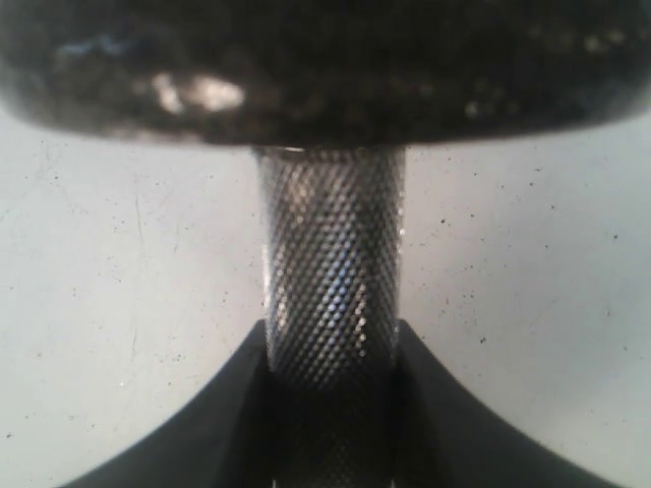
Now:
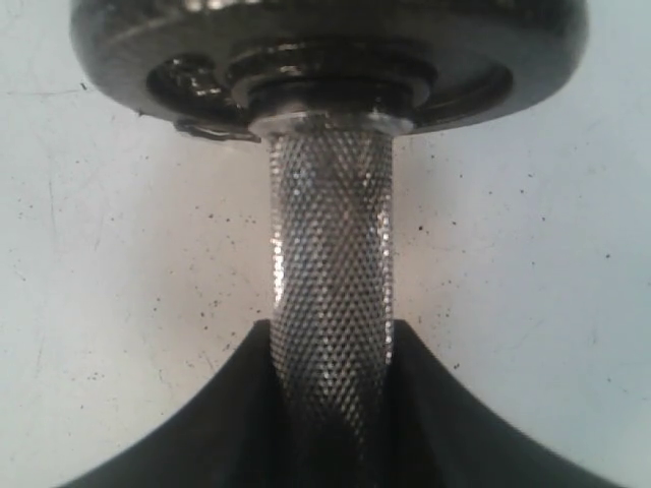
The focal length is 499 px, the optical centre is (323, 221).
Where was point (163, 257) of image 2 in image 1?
[228, 257]
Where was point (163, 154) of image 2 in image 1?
[223, 173]
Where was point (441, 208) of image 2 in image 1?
[460, 203]
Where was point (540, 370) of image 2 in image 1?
[560, 341]
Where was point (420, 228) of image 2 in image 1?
[442, 221]
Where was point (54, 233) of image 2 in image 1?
[141, 242]
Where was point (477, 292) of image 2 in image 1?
[497, 274]
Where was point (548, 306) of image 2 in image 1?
[563, 284]
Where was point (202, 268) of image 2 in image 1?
[260, 265]
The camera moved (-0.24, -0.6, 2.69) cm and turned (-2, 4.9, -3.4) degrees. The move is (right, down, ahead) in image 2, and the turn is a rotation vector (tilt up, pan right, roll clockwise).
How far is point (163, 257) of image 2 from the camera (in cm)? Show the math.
In image 1: (228, 257)
Lens distortion: small
With the camera's turn undone = (228, 257) rotated by (2, -4.9, 3.4) degrees = (182, 233)
Parallax in y = 233 − 257 = -24 px
Pixels from centre = 233 − 221 = 12 px
Depth = (focal length × move down − pixels from centre × move ahead) ÷ parallax = (499 × (-0.6) − 12 × 2.69) ÷ (-24) = (-299.4 − 32.28) ÷ (-24) = -331.68 ÷ (-24) = 13.8 cm
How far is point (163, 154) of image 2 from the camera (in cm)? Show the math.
In image 1: (223, 173)
Lens distortion: small
With the camera's turn undone = (223, 173) rotated by (2, -4.9, 3.4) degrees = (181, 147)
Parallax in x = 181 − 163 = 18 px
Pixels from centre = 181 − 323 = -142 px
Depth = (focal length × move right − pixels from centre × move ahead) ÷ parallax = (499 × (-0.24) − (-142) × 2.69) ÷ 18 = (-119.76 − (-381.98)) ÷ 18 = 262.22 ÷ 18 = 14.6 cm
